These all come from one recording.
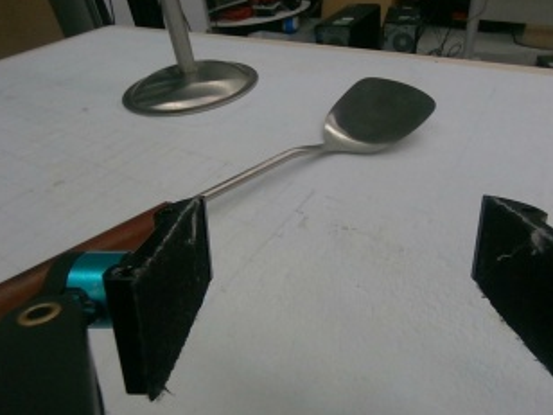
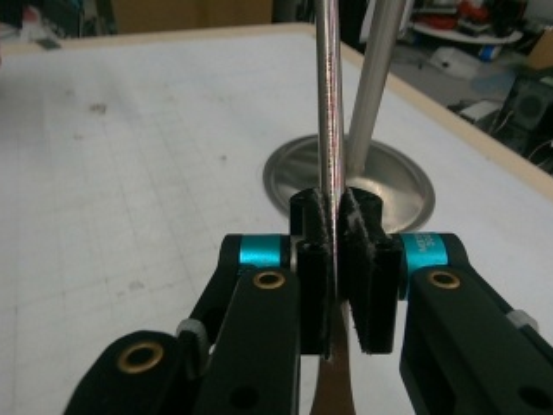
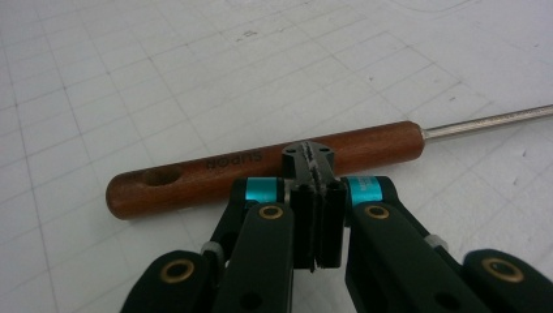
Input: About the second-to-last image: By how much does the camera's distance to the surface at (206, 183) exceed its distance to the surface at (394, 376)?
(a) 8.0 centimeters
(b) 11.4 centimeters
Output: (b)
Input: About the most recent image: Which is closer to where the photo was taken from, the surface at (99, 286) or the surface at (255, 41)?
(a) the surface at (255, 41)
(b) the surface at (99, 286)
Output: (b)
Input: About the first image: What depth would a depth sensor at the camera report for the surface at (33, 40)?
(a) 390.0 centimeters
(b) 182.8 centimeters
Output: (b)
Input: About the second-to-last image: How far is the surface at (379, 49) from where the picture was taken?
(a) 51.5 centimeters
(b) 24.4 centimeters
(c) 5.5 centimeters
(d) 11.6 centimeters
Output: (b)
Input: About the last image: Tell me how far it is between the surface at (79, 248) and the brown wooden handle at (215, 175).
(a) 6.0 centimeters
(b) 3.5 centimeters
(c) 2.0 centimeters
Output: (a)
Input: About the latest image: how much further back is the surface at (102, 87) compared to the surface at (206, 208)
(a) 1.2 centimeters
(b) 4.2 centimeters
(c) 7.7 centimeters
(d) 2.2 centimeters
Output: (b)
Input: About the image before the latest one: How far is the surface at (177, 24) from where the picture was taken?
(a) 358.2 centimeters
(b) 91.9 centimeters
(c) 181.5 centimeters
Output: (c)
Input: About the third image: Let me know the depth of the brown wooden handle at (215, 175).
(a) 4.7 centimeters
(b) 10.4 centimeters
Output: (b)
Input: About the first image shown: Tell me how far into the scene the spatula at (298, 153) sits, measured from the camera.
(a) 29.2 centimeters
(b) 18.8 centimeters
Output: (a)
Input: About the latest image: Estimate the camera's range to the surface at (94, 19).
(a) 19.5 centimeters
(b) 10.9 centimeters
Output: (a)
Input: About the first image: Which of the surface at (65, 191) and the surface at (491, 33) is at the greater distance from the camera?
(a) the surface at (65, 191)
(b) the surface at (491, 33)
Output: (b)
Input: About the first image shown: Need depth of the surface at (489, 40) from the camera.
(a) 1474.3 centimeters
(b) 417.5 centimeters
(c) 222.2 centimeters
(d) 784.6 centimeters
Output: (c)
